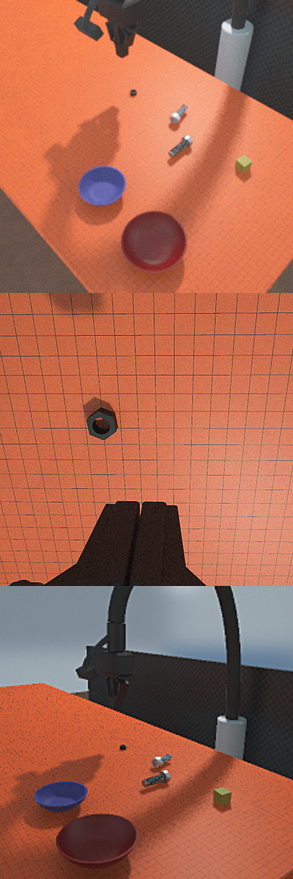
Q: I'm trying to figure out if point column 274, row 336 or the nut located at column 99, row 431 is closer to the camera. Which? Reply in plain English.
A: Comparing point column 274, row 336 and the nut located at column 99, row 431, the smaller distance from the camera belongs to point column 274, row 336.
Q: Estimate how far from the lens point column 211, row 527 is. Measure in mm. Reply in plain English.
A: From the viewpoint of this photo, point column 211, row 527 is 218 mm away.
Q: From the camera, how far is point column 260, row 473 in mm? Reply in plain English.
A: The picture puts point column 260, row 473 at a depth of 199 mm.
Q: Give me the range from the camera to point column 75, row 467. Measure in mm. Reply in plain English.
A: Measured from the camera, point column 75, row 467 is 207 mm away.
